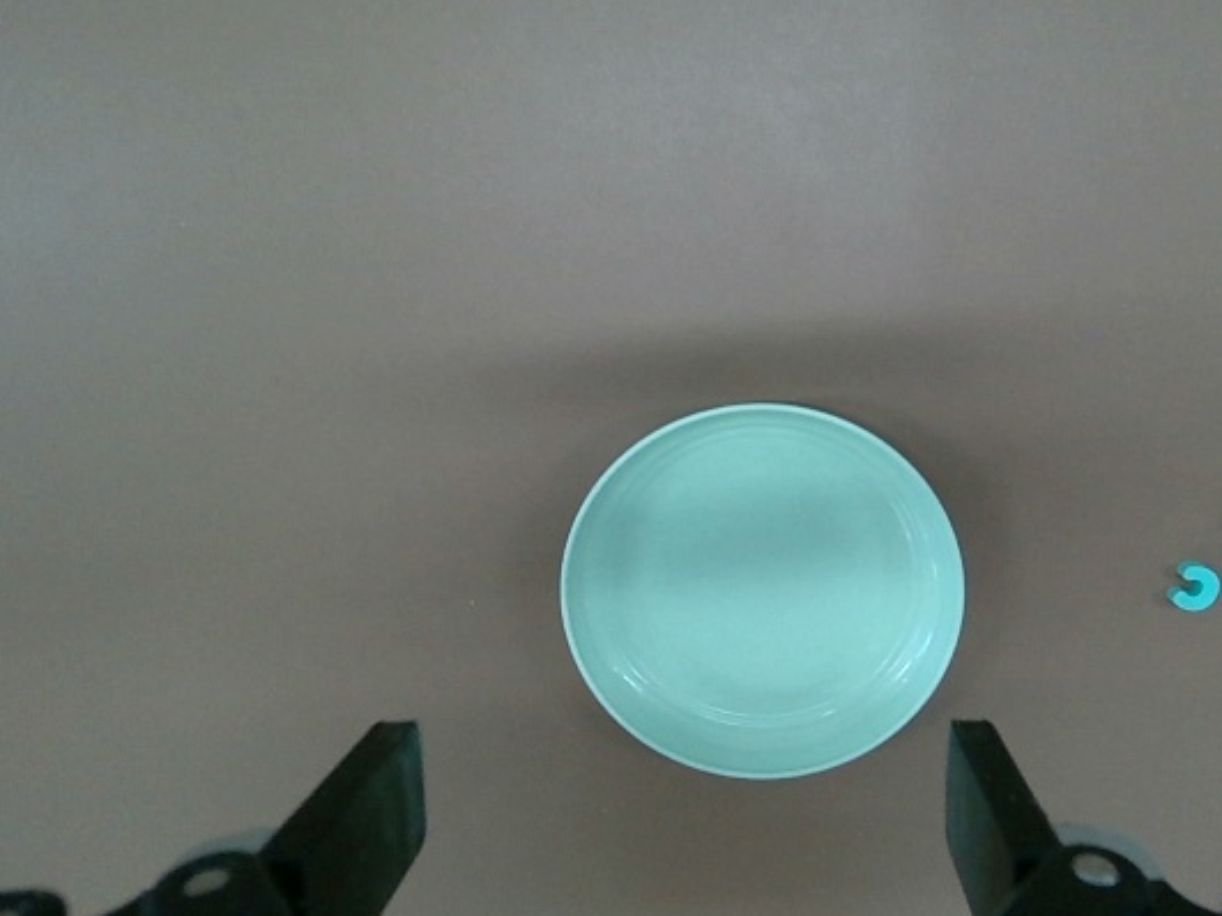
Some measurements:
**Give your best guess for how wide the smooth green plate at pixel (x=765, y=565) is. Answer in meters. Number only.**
0.195

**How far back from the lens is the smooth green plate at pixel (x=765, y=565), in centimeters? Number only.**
45.5

